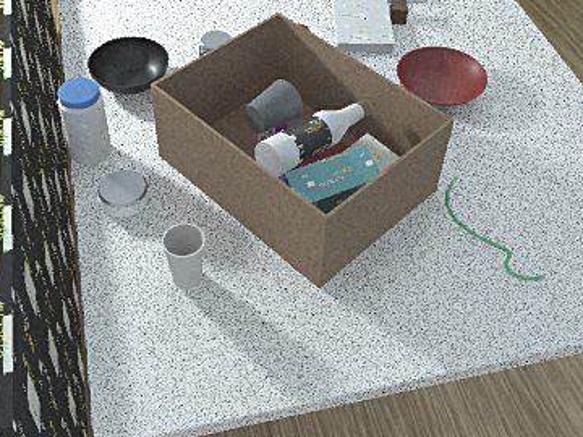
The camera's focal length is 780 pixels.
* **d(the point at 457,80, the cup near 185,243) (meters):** 0.69
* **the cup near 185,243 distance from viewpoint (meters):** 1.21
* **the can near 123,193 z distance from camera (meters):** 1.30
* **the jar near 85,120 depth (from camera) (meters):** 1.29
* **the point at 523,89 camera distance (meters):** 1.56
